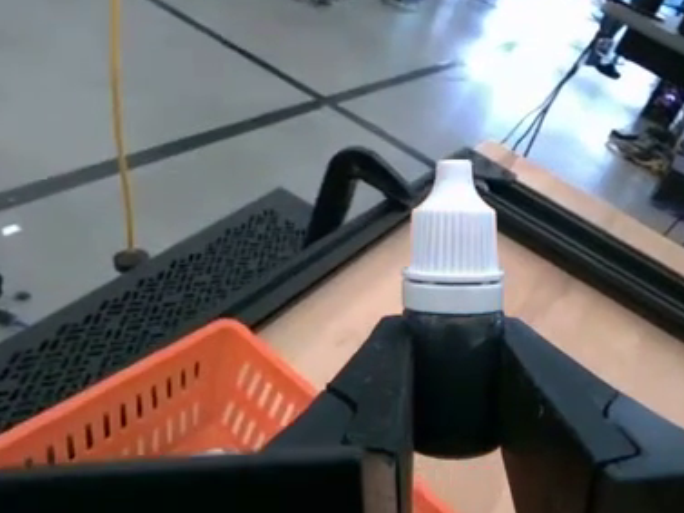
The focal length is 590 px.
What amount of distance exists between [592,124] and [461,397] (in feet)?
12.48

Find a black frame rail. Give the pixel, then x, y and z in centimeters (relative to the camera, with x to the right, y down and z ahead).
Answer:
(332, 252), at (-0.5, -0.3, 39.4)

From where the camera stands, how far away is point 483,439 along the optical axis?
93 millimetres

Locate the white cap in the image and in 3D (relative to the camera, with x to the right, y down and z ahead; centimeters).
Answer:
(454, 240), at (1.8, -0.3, 9.3)

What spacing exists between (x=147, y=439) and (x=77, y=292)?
1255mm

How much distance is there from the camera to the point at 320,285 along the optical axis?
386 millimetres

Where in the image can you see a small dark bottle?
[454,365]

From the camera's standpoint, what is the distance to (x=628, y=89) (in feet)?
13.61

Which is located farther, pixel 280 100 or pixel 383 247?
pixel 280 100

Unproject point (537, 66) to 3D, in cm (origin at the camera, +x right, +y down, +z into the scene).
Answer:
(134.5, -130.5, 386.8)

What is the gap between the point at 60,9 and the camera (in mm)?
2532

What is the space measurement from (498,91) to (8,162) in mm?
2536

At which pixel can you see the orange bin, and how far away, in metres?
(126, 421), 0.239 metres

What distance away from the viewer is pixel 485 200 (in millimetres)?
515

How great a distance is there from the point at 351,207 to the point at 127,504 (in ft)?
1.55

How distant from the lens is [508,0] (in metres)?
5.01

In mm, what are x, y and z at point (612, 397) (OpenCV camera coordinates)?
(34, 18, 70)

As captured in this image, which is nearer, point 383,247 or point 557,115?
point 383,247

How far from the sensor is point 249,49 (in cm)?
279.4

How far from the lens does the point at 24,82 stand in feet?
6.63

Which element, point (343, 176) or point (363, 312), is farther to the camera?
point (343, 176)
